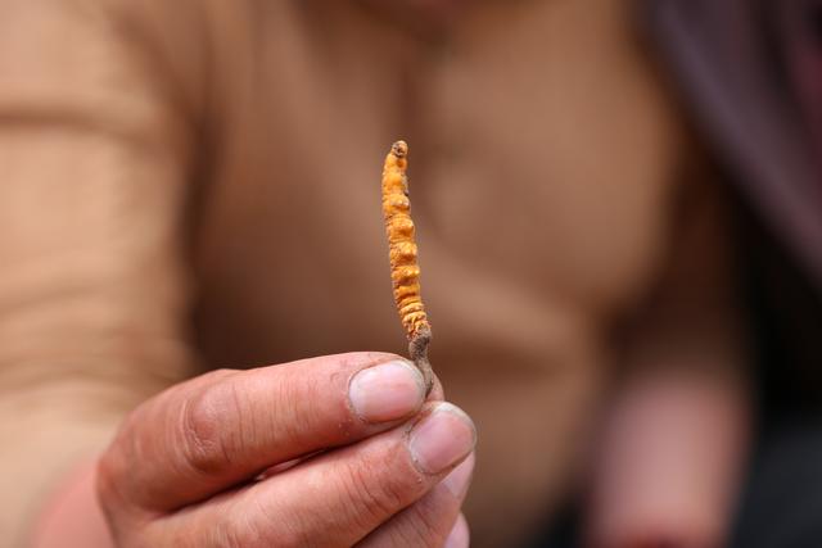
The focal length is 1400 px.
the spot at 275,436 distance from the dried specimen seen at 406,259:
3.7 centimeters.
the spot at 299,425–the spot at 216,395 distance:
1.7 centimeters.
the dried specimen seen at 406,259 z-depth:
24.0 centimeters.
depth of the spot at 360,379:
23.1 centimeters.
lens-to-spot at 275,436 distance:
23.5 centimeters.
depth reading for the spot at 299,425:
23.3 centimeters.
